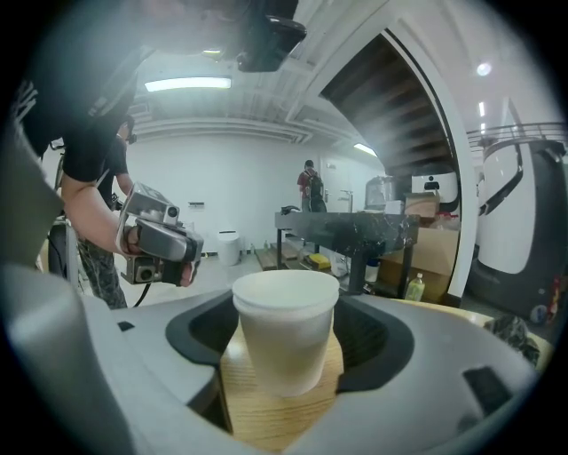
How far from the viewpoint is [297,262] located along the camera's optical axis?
131.0cm

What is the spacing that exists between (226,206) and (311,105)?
2340 millimetres

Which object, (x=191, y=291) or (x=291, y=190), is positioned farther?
(x=291, y=190)

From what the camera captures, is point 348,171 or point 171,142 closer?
point 171,142

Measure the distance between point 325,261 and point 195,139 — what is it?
10.335 feet

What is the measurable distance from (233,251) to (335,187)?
111.52 inches

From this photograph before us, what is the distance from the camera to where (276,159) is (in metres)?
2.75

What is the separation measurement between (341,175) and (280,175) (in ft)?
5.57

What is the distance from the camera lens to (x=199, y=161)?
226.4 cm

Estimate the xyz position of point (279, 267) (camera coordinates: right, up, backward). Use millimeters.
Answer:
(-40, -371, -1280)

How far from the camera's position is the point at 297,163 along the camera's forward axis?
2.92m

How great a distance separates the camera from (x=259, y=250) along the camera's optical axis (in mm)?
2601

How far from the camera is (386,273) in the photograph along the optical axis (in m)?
0.88

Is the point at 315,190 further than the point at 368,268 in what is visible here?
Yes

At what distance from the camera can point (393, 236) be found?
0.43 meters

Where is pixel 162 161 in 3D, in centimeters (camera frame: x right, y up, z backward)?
(-240.0, 134.0, -201.4)

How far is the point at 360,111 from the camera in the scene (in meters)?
1.49

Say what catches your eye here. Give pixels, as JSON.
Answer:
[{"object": "white paper cup", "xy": [284, 330]}]
